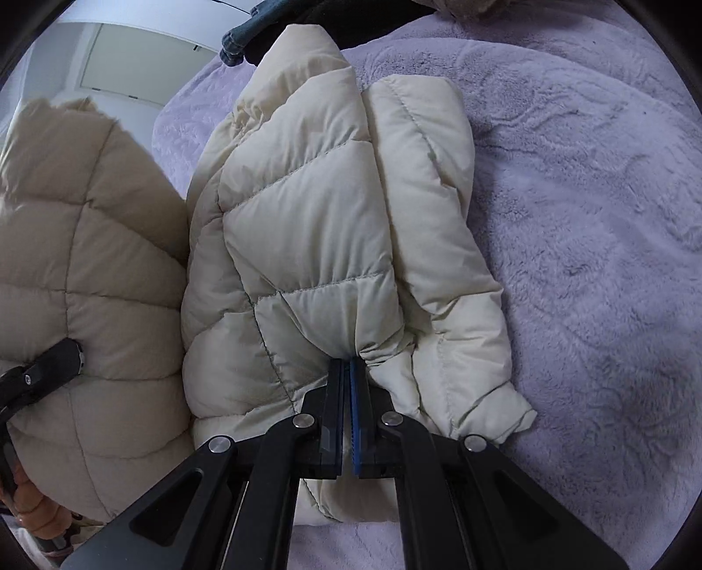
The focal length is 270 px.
### Quick one: depth of the point at (419, 206), in centimetres? Leave out the unit.
9.7

### Between the point at (321, 327) and the point at (493, 355), what's closest to the camera?
point at (493, 355)

### Give me the range from the camera to the point at (368, 342). Give it in centimetres. Leave out the unit.
11.2

### How far is the point at (254, 204) away from the point at (321, 327), in centimetres? Leave out the unit.
6.7

### Estimate the camera's range to the point at (254, 204). Give it in centimetres. Leave out the unit.
12.1

### How far from the camera would you say the point at (216, 115) is, in centimetres? Leave out the unit.
48.3

### How much distance separates the camera from the point at (440, 316), in centimetres? Leave out the unit.
10.1

### If you measured straight from the point at (368, 342) to the point at (216, 115) with a ruler, what would you get, in centimetres? Leave out the unit.
67.0

